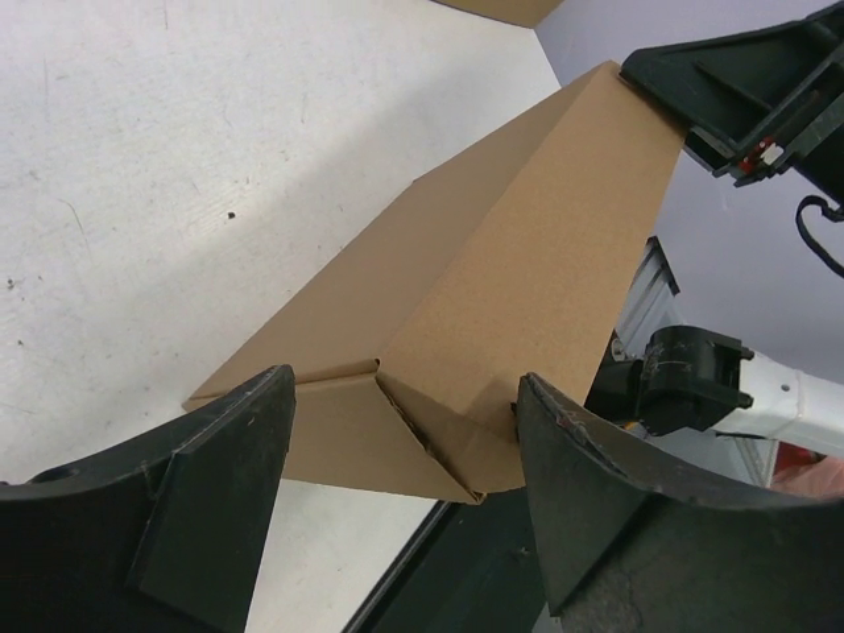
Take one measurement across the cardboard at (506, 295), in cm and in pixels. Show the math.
Actual size: about 26.3 cm
Endpoints: (314, 480), (679, 131)
Size in the image = sqrt((679 - 314)^2 + (480 - 131)^2) = 505 px
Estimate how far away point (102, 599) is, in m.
0.065
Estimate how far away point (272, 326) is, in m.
0.301
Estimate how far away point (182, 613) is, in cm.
8.3
